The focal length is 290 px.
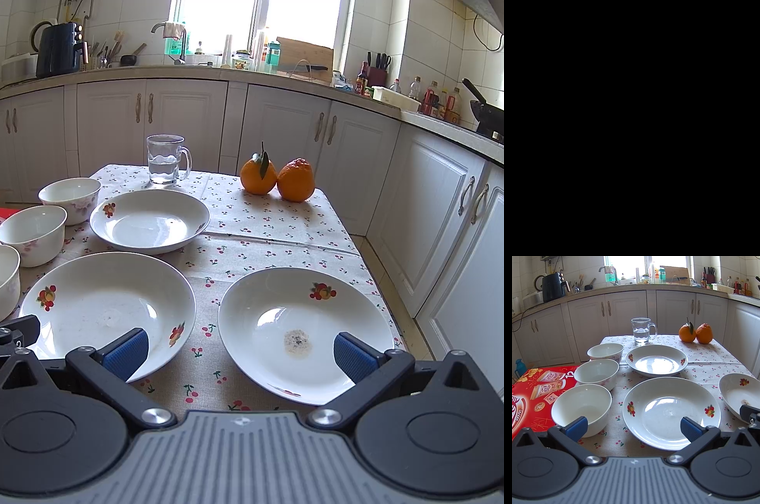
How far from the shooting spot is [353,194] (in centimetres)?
141.0

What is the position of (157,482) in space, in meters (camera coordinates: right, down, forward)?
(-0.016, 0.038, 0.035)

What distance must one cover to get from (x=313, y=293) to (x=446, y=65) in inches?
71.38

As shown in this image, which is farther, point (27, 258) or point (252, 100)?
point (252, 100)

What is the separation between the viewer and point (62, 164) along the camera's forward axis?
1252 mm

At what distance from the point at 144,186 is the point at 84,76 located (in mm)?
983

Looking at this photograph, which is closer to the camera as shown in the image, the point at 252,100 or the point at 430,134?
the point at 430,134

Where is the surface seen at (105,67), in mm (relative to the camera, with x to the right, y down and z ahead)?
(-791, -1032, 1194)

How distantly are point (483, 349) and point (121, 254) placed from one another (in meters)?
0.941

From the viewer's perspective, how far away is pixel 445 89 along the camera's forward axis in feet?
3.958

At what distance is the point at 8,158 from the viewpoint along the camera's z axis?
117.6 cm

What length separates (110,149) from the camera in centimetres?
124.2

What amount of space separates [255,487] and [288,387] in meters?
0.218

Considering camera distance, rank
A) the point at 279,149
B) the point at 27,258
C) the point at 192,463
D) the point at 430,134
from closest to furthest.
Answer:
the point at 192,463, the point at 27,258, the point at 430,134, the point at 279,149

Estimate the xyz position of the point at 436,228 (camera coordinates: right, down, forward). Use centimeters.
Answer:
(69.3, -9.6, 92.8)

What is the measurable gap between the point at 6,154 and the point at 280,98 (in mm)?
1563

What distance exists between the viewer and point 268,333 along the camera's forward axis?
291 millimetres

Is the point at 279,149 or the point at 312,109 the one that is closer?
the point at 312,109

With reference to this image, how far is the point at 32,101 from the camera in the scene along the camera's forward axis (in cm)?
103.0

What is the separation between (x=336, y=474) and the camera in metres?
0.038

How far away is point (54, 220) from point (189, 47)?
1.609 m

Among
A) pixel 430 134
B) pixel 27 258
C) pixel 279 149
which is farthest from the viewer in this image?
pixel 279 149

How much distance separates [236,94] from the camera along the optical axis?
3.741 feet
